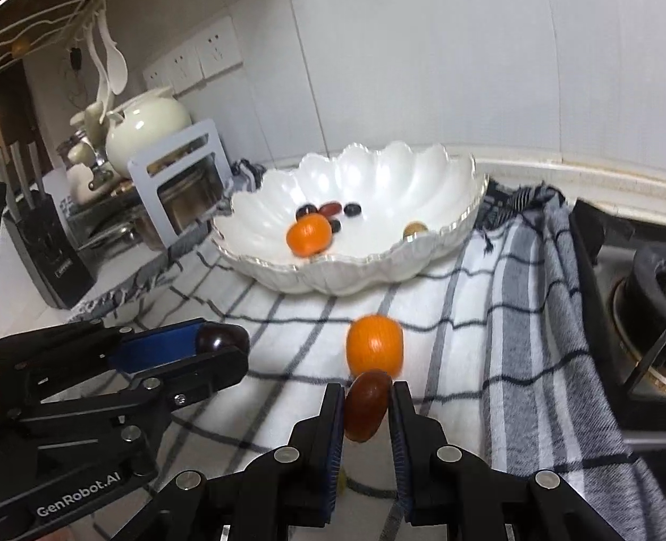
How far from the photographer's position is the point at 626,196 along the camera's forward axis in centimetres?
29.9

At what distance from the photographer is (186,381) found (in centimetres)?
11.5

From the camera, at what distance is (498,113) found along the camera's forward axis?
0.348 meters

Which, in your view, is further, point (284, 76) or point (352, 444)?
point (284, 76)

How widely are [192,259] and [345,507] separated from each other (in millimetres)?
378

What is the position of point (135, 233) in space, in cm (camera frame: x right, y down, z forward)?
(-44.3, -9.2, 63.5)

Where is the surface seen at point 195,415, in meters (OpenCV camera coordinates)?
(-0.109, 0.109, 0.220)

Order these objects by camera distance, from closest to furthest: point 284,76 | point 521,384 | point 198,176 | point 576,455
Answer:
point 576,455, point 521,384, point 284,76, point 198,176

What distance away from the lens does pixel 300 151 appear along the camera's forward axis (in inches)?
20.06

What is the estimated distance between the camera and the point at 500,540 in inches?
1.57

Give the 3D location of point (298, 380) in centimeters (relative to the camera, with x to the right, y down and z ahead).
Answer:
(-2.6, 7.9, 22.8)

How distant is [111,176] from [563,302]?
0.702 metres

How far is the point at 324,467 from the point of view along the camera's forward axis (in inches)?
2.81

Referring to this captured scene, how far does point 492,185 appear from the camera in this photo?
363mm

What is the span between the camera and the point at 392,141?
438 millimetres

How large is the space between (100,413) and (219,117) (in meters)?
0.560

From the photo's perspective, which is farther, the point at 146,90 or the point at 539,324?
the point at 146,90

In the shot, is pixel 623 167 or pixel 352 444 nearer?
pixel 352 444

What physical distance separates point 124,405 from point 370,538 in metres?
0.135

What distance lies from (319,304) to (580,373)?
0.216 meters

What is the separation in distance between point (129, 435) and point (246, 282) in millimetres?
279

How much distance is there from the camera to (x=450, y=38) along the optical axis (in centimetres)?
31.2

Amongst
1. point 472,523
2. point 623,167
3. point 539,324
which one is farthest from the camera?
point 623,167
